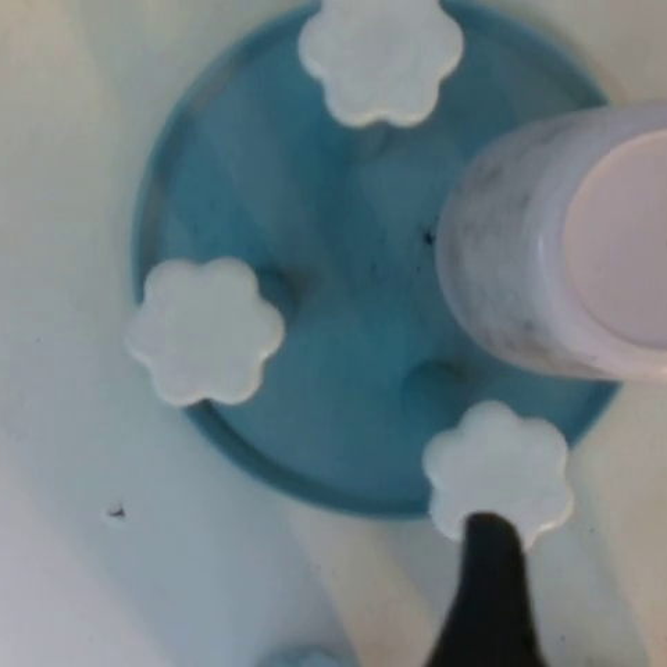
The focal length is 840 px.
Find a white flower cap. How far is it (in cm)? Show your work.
Pixel: (380, 54)
Opposite edges: (303, 63), (457, 63)
Span in pixels = 457 - 303 = 154 px
Actual span: about 3.2 cm
Distance = focal length * actual span / span in pixels = 840 * 3.2 / 154 = 17.5 cm
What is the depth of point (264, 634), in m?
0.337
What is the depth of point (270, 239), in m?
0.321
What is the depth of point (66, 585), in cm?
33.1
